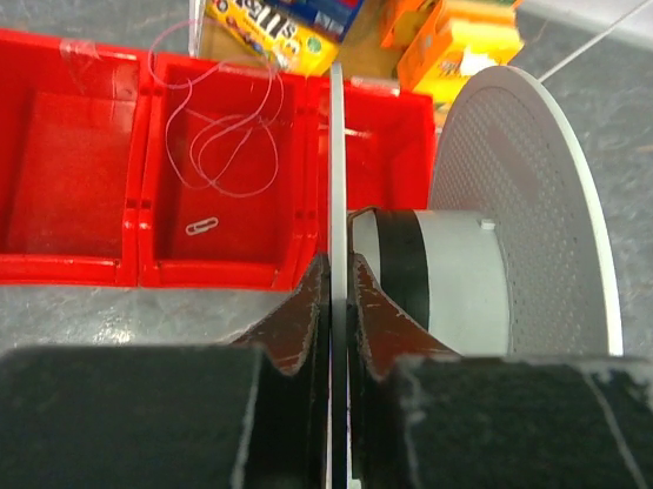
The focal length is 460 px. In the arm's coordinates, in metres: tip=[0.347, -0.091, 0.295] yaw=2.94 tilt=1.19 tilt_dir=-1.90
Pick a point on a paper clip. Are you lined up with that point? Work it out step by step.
Paper clip: at (193, 229)
Where the gripper would land if lowered straight down: (247, 321)
Gap right in the image ≈ -0.052 m
Gap up in the image ≈ 0.077 m
Image right, in the arm's axes = (cos(yaw), sin(yaw)) = (cos(2.94), sin(2.94)) = (-0.980, 0.200)
Image up, in the arm's axes = (-sin(yaw), cos(yaw)) = (-0.200, -0.980)
Move = gap right × image right + gap up × image up = -0.052 × (-0.980, 0.200) + 0.077 × (-0.200, -0.980) = (0.036, -0.086) m
Target = tip + move = (0.347, -0.091) + (0.036, -0.086) = (0.383, -0.177) m
Length of the move = √(0.036² + (-0.086)²) = 0.093 m
Lined up (within 0.02 m)? 0.093 ≥ 0.02, so no
